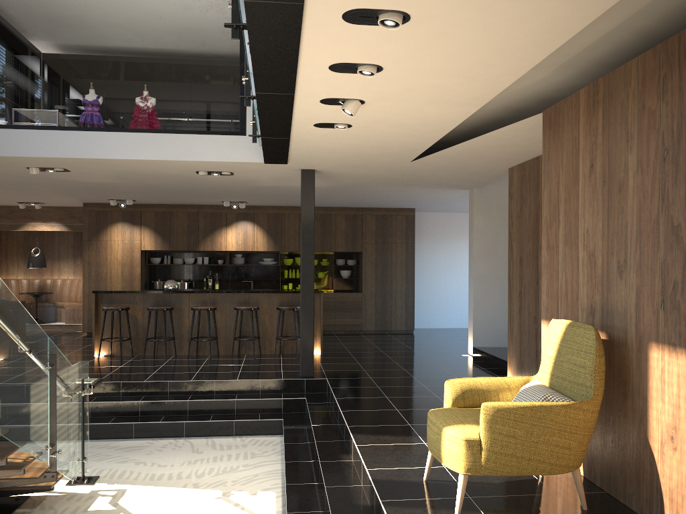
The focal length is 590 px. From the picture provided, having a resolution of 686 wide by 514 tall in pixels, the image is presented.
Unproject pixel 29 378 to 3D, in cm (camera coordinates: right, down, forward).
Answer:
(-230, 83, 436)

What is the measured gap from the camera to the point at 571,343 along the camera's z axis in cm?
370

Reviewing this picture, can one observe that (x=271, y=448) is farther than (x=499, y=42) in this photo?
Yes

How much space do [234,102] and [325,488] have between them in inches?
1084

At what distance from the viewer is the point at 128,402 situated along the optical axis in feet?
23.1

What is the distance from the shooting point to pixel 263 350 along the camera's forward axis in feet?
31.6

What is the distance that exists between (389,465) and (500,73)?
281cm

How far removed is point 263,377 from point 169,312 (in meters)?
2.63

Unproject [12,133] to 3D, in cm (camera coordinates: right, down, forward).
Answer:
(-383, -153, 689)

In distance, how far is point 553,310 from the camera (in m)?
4.56

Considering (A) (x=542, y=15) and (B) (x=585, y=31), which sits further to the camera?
(B) (x=585, y=31)

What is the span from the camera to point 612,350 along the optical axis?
12.3ft

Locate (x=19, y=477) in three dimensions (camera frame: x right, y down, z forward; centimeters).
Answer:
(-248, 163, 455)

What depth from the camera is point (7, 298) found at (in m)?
4.00

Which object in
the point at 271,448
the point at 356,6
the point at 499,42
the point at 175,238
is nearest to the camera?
the point at 356,6

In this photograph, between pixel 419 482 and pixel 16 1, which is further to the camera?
pixel 16 1

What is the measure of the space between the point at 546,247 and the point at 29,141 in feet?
19.2

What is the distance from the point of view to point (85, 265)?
12.1m

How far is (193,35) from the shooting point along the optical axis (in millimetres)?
28096

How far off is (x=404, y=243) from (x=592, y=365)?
9.37 metres

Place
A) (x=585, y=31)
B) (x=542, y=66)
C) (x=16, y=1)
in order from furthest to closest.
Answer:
(x=16, y=1) → (x=542, y=66) → (x=585, y=31)

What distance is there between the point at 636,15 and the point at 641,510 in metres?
2.99

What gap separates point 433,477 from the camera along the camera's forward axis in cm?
406
